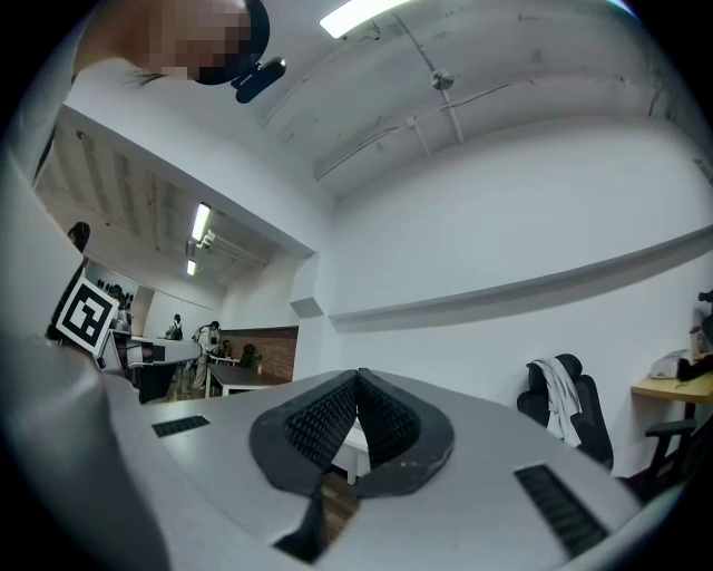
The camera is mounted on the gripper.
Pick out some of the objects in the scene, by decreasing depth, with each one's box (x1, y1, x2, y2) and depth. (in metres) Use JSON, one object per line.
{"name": "black office chair", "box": [238, 343, 256, 368], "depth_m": 2.602}
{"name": "dark table", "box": [205, 365, 291, 398], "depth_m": 1.384}

